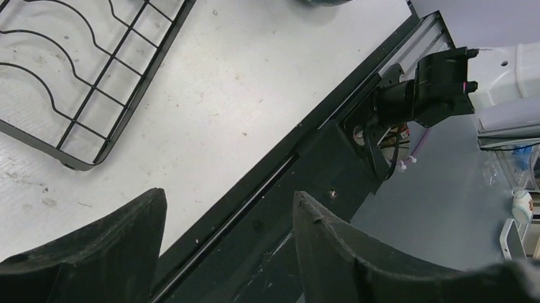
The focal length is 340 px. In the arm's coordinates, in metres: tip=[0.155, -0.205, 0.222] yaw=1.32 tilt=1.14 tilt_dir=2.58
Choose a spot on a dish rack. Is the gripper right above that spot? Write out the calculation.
Dish rack: pixel (39, 46)
Where the gripper would land: (113, 203)
Offset right in the picture ≈ -0.076 m
Offset up in the picture ≈ 0.139 m
Picture right, in the arm's axes = (cos(yaw), sin(yaw)) = (cos(1.32), sin(1.32)) = (0.248, 0.969)
Picture up, in the arm's axes = (-sin(yaw), cos(yaw)) = (-0.969, 0.248)
Move = offset right * picture right + offset up * picture up = -0.076 * (0.248, 0.969) + 0.139 * (-0.969, 0.248) = (-0.154, -0.039) m
New position = tip + move = (0.155, -0.205) + (-0.154, -0.039) = (0.001, -0.244) m
Distance to move = sqrt((-0.154)^2 + (-0.039)^2) = 0.159 m
Lined up (within 0.02 m)? 0.159 >= 0.02, so no
